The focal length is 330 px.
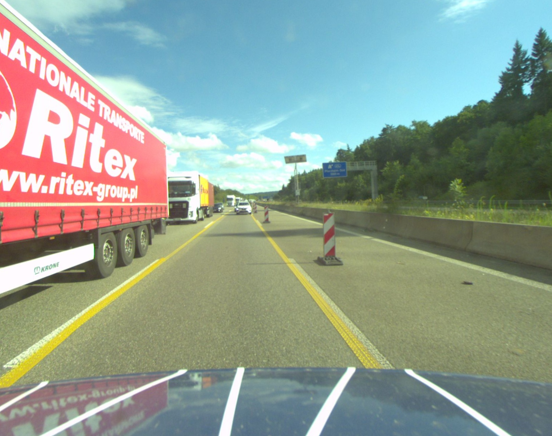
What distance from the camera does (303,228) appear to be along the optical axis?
60.9ft

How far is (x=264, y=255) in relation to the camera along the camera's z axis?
9914 mm

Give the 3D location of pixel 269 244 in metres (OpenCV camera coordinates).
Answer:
(-0.35, 0.97, 12.37)

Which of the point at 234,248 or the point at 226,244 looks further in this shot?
the point at 226,244

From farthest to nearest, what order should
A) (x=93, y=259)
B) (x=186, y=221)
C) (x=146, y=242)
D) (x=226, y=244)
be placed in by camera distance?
(x=186, y=221), (x=226, y=244), (x=146, y=242), (x=93, y=259)

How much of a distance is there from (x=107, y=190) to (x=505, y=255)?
9064mm

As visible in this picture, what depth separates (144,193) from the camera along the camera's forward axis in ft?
29.6

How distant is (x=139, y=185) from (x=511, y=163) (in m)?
43.1

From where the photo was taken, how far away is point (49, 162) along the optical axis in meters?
4.41

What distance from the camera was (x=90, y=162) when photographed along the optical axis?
225 inches

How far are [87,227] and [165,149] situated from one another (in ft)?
22.6

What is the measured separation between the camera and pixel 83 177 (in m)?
5.41

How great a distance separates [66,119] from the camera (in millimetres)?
4880

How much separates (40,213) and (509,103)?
308 ft

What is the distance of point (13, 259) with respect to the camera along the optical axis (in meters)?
4.51

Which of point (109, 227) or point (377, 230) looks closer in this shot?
point (109, 227)

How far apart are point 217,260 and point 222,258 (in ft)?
0.94

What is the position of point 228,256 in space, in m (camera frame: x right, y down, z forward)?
(-1.50, 1.16, 9.76)

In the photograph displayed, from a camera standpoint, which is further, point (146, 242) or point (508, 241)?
point (146, 242)

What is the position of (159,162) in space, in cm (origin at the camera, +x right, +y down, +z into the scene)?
(-413, -193, 1093)

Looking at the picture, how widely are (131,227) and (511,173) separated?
151ft

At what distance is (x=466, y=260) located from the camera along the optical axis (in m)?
8.89

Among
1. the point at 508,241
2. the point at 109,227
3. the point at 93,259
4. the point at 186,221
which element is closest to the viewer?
the point at 93,259
